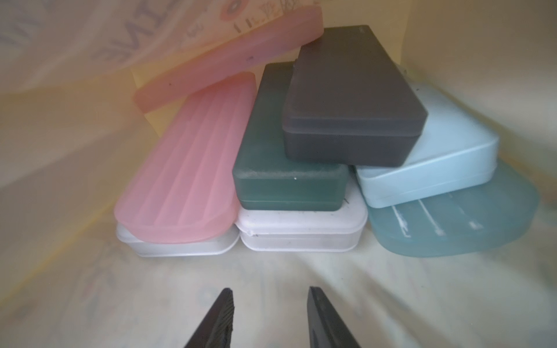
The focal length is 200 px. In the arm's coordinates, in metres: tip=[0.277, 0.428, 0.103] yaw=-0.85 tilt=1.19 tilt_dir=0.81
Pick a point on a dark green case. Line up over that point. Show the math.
Dark green case: at (282, 168)
Where the gripper would land: (293, 320)
Offset right in the image ≈ 0.011 m (as if seen from straight overhead; perspective puts the point's pixel left of the landing spot)
Offset up in the image ≈ 0.062 m
Image right, in the arm's axes = (cos(yaw), sin(yaw)) = (cos(-0.85), sin(-0.85)) = (0.660, -0.751)
Image up, in the arm's axes = (-sin(yaw), cos(yaw)) = (0.751, 0.660)
Move = offset right × image right + offset up × image up = 0.011 × (0.660, -0.751) + 0.062 × (0.751, 0.660) = (0.054, 0.033) m
Goal = tip + move = (0.277, 0.428) + (0.054, 0.033) = (0.331, 0.461) m
Distance to move = √(0.054² + 0.033²) = 0.063 m
Lined up before moving (within 0.02 m)? 0.063 ≥ 0.02, so no
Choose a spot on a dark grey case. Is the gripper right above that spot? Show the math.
Dark grey case: at (352, 99)
Where the gripper would land: (293, 320)
Offset right in the image ≈ 0.057 m
Offset up in the image ≈ 0.086 m
Image right, in the arm's axes = (cos(yaw), sin(yaw)) = (cos(-0.85), sin(-0.85)) = (0.660, -0.751)
Image up, in the arm's axes = (-sin(yaw), cos(yaw)) = (0.751, 0.660)
Move = offset right × image right + offset up × image up = 0.057 × (0.660, -0.751) + 0.086 × (0.751, 0.660) = (0.102, 0.014) m
Goal = tip + move = (0.277, 0.428) + (0.102, 0.014) = (0.379, 0.442) m
Distance to move = √(0.102² + 0.014²) = 0.103 m
Lined up (within 0.02 m)? 0.103 ≥ 0.02, so no
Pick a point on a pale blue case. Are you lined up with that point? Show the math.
Pale blue case: at (427, 157)
Where the gripper would land: (293, 320)
Offset right in the image ≈ 0.098 m
Offset up in the image ≈ 0.064 m
Image right, in the arm's axes = (cos(yaw), sin(yaw)) = (cos(-0.85), sin(-0.85)) = (0.660, -0.751)
Image up, in the arm's axes = (-sin(yaw), cos(yaw)) = (0.751, 0.660)
Move = offset right × image right + offset up × image up = 0.098 × (0.660, -0.751) + 0.064 × (0.751, 0.660) = (0.113, -0.031) m
Goal = tip + move = (0.277, 0.428) + (0.113, -0.031) = (0.390, 0.397) m
Distance to move = √(0.113² + (-0.031)²) = 0.117 m
Lined up (within 0.02 m)? 0.117 ≥ 0.02, so no
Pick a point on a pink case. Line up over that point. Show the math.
Pink case: at (187, 168)
Where the gripper would land: (293, 320)
Offset right in the image ≈ -0.069 m
Offset up in the image ≈ 0.088 m
Image right, in the arm's axes = (cos(yaw), sin(yaw)) = (cos(-0.85), sin(-0.85)) = (0.660, -0.751)
Image up, in the arm's axes = (-sin(yaw), cos(yaw)) = (0.751, 0.660)
Move = offset right × image right + offset up × image up = -0.069 × (0.660, -0.751) + 0.088 × (0.751, 0.660) = (0.021, 0.110) m
Goal = tip + move = (0.277, 0.428) + (0.021, 0.110) = (0.298, 0.538) m
Distance to move = √(0.021² + 0.110²) = 0.112 m
Lined up before moving (within 0.02 m)? 0.112 ≥ 0.02, so no
